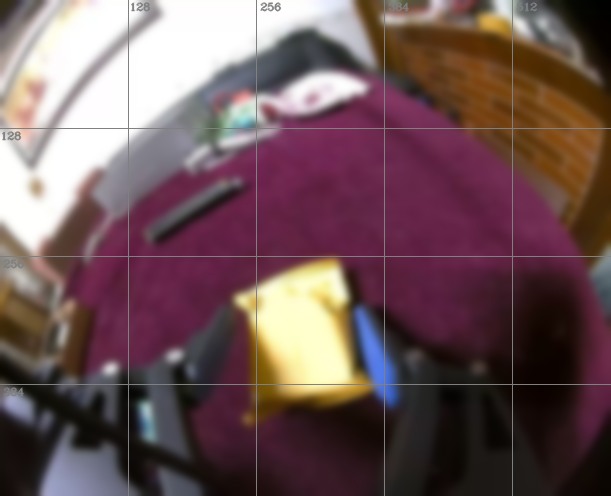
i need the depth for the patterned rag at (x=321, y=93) 273 mm
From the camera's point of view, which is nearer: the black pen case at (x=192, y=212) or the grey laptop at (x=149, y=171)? the black pen case
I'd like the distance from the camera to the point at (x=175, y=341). 159 mm
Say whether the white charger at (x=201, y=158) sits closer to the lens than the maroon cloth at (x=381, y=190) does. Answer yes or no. no
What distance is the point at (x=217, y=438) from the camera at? 101 mm
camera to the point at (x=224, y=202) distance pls 243 mm
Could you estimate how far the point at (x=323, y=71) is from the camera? 1002 mm
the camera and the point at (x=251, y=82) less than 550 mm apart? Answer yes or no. no
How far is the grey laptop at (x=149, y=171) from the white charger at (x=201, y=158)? 136 mm
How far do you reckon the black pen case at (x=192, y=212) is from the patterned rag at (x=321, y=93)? 233 mm
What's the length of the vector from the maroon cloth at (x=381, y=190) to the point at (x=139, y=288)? 262 mm
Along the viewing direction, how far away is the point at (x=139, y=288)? 223 mm
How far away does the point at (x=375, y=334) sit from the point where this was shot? 85 mm
